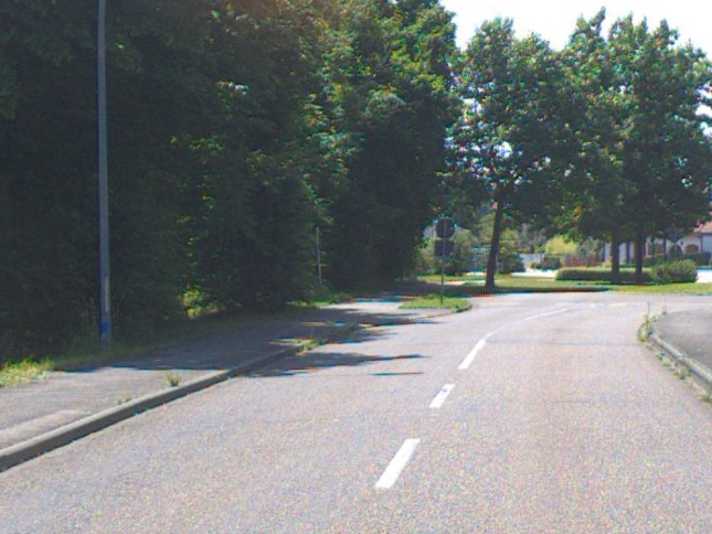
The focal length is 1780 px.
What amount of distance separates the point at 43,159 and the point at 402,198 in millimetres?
35718

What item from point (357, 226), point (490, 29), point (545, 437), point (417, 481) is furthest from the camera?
point (490, 29)

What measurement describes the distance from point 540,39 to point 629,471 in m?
60.7

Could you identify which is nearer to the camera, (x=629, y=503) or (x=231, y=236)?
(x=629, y=503)

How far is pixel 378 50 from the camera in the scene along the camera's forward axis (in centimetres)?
6688

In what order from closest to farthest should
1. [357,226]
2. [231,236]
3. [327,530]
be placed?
1. [327,530]
2. [231,236]
3. [357,226]

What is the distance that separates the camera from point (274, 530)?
1005cm

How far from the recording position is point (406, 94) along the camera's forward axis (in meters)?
67.0

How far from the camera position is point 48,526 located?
10.7 meters

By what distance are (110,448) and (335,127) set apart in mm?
47264

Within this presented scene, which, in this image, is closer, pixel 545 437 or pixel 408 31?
pixel 545 437

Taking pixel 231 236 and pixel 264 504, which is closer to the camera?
pixel 264 504

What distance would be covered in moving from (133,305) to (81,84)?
4255mm

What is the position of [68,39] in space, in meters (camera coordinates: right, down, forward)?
(-4.62, -3.53, 29.81)

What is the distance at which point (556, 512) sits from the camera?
10.4 metres

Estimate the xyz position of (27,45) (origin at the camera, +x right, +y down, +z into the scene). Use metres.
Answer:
(-5.43, -3.52, 30.65)

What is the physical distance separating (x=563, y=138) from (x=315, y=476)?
57193 mm

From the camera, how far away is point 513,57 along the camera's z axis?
229 ft

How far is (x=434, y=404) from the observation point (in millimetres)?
17857

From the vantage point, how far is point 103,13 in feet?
89.3

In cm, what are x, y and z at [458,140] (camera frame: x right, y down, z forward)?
(405, -479, 7073)

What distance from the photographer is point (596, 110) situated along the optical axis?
242ft

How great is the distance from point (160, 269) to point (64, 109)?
731cm
